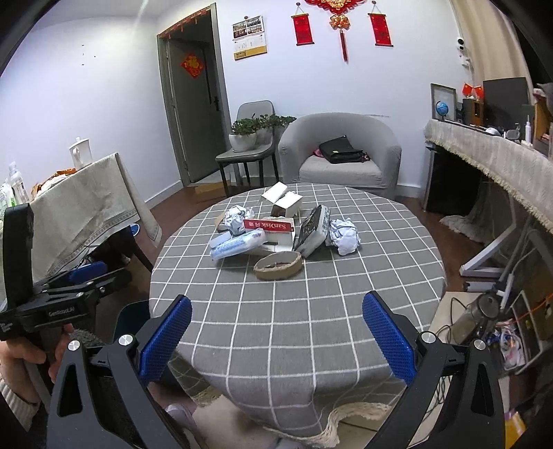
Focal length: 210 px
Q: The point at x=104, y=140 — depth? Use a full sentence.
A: The point at x=104, y=140 appears at a camera distance of 1351 mm.
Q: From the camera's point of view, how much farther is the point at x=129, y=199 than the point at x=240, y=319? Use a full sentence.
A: Measured from the camera, the point at x=129, y=199 sits behind the point at x=240, y=319 by 443 mm.
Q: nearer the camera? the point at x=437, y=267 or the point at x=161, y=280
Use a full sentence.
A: Between the point at x=437, y=267 and the point at x=161, y=280, the one closer to the camera is the point at x=437, y=267.
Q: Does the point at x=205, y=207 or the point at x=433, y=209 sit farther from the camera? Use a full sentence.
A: Of the two, the point at x=205, y=207 and the point at x=433, y=209, the farther is the point at x=205, y=207.
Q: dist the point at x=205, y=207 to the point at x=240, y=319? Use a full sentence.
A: The point at x=205, y=207 and the point at x=240, y=319 sit about 1742 mm from each other.
